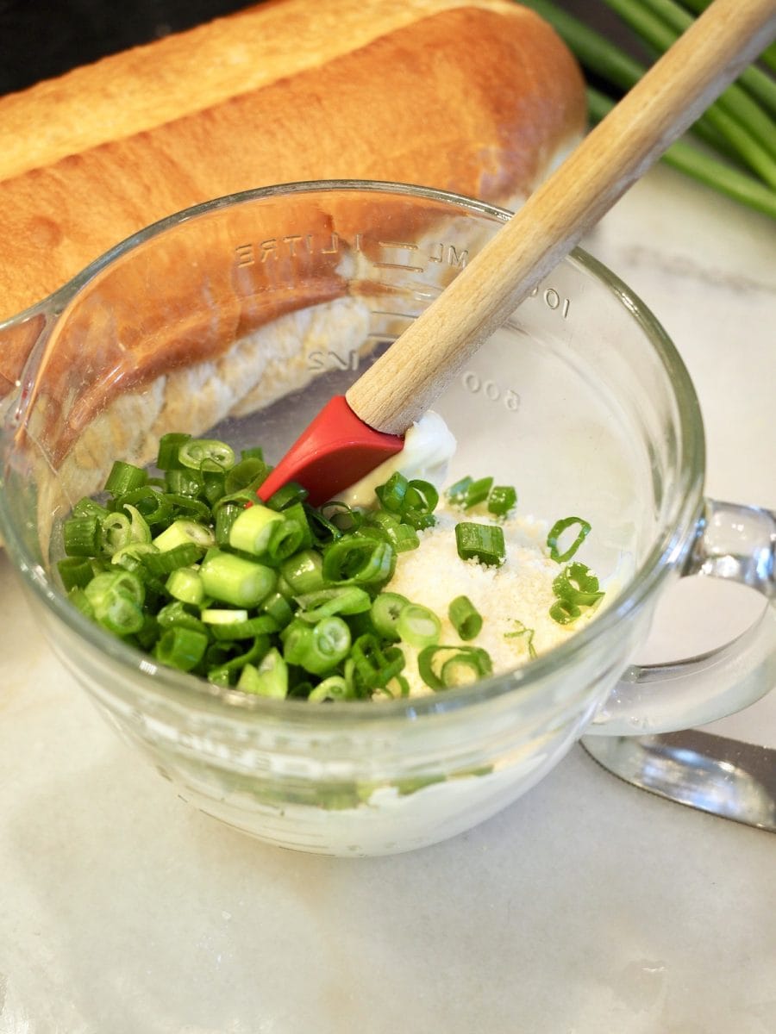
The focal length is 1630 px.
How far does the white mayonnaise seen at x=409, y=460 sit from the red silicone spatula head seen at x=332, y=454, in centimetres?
2.3
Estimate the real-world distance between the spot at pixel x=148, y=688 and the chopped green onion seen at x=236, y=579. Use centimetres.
4.9
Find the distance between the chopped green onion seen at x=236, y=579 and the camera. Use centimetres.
37.7
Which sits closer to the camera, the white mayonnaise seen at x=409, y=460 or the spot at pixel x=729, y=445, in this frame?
white mayonnaise seen at x=409, y=460
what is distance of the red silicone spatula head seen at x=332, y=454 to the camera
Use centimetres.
40.2
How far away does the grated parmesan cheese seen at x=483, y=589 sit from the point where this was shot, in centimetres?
39.2
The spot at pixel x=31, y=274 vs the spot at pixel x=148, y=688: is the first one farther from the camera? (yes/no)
Yes.
